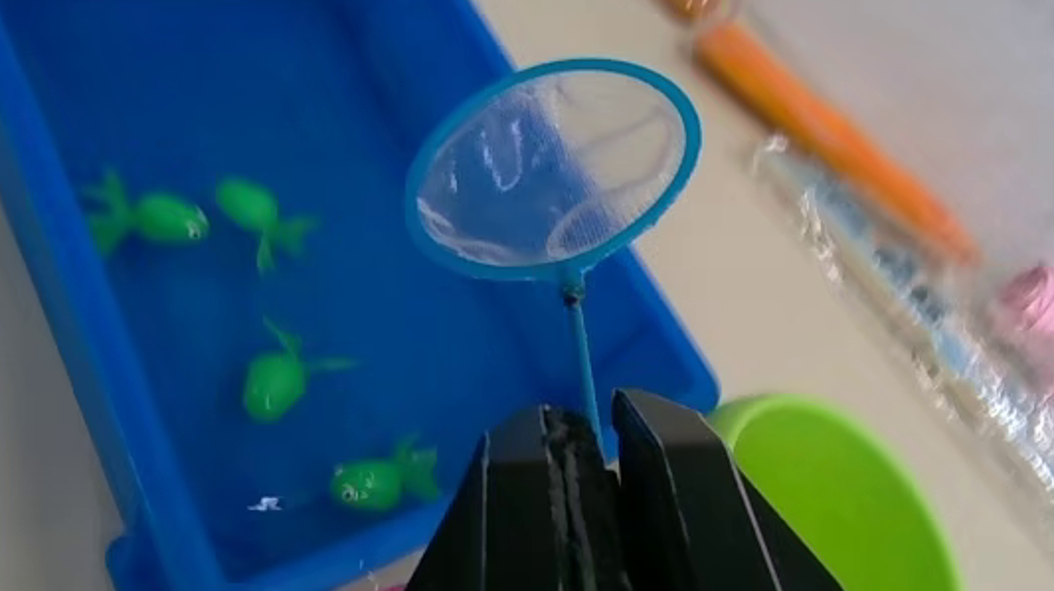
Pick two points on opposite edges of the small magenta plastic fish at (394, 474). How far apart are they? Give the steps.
Real size ≈ 3.7 cm
Opposite edges: (330, 489), (434, 466)
Size in pixels = √((434 − 330)² + (489 − 466)²) = 107 px
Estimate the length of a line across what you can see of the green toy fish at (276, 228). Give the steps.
Real size ≈ 2.9 cm
Opposite edges: (248, 183), (292, 253)
Size in pixels = √((292 − 248)² + (253 − 183)²) = 83 px
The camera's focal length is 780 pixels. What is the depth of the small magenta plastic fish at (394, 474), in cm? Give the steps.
Depth = focal length × real size ÷ size in pixels = 780 × 3.7 ÷ 107 = 27.0 cm
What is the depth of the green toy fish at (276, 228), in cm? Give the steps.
Depth = focal length × real size ÷ size in pixels = 780 × 2.9 ÷ 83 = 27.3 cm
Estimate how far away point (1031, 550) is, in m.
0.459
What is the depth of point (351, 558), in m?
0.189
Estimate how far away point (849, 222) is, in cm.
53.1
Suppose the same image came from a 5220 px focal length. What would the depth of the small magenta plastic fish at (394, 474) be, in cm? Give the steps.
Depth = focal length × real size ÷ size in pixels = 5220 × 3.7 ÷ 107 = 180.5 cm
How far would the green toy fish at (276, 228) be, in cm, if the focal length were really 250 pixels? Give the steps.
Depth = focal length × real size ÷ size in pixels = 250 × 2.9 ÷ 83 = 8.7 cm
